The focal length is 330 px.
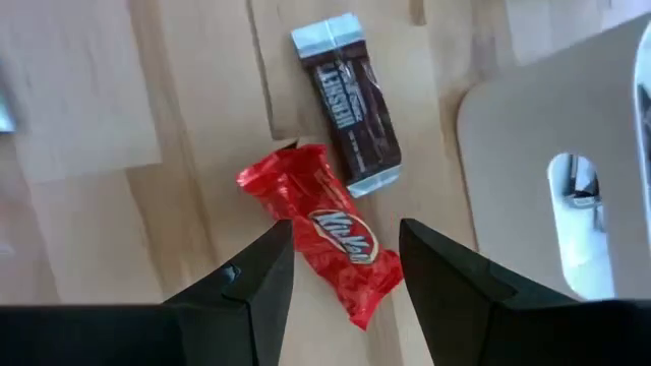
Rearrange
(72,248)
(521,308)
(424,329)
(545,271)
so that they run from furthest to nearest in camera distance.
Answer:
(545,271), (72,248), (424,329), (521,308)

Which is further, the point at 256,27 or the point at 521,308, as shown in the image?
the point at 256,27

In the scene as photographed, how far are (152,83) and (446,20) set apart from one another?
14.3cm

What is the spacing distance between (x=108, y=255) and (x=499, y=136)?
167 mm

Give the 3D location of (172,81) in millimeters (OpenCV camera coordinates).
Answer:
(-59, -38, 128)

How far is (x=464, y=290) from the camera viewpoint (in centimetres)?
6.9

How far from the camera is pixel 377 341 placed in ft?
0.533

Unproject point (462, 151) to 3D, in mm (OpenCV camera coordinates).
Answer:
(71, -15, 171)

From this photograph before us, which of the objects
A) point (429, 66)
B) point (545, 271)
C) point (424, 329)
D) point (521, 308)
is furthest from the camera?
point (429, 66)

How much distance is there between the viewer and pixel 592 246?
0.206 m

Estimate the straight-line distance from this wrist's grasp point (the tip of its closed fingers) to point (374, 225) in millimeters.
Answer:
52

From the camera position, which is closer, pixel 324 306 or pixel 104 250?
pixel 104 250

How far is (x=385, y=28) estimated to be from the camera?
0.157 meters

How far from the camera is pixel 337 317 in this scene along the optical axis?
0.508 feet

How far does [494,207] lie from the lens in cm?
15.9

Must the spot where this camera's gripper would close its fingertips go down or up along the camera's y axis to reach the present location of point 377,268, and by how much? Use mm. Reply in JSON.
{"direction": "down", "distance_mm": 19}

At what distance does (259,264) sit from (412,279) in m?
0.047

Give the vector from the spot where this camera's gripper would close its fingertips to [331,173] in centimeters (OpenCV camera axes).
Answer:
(-0.8, -2.1, 1.5)

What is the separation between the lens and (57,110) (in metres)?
0.116

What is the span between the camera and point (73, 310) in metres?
0.034

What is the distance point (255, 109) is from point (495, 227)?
0.127m

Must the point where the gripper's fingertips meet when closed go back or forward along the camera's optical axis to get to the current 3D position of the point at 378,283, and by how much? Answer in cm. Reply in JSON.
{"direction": "forward", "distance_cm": 3.5}

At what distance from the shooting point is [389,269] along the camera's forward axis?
0.146 m

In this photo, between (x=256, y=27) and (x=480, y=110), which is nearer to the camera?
(x=256, y=27)

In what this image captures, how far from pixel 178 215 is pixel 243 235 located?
0.027 metres

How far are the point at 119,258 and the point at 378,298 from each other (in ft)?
0.352

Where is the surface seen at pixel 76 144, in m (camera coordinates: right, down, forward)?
(-0.090, -0.013, 0.119)
